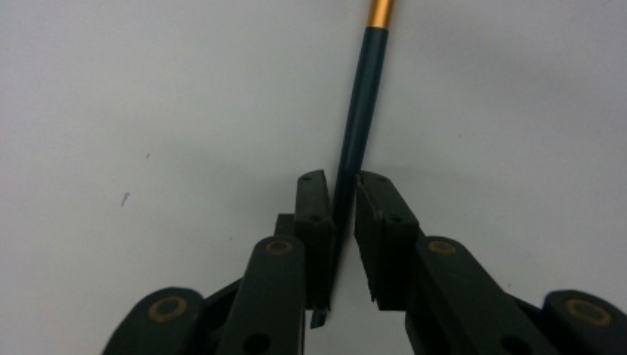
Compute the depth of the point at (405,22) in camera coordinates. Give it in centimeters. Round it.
10 centimeters

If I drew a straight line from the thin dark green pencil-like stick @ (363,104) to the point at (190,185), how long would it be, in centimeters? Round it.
7 centimeters

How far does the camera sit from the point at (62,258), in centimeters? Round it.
12 centimeters

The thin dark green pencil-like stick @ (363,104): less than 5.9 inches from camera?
yep

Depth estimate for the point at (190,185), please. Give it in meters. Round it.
0.11 meters

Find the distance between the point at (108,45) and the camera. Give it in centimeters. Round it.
11 centimeters

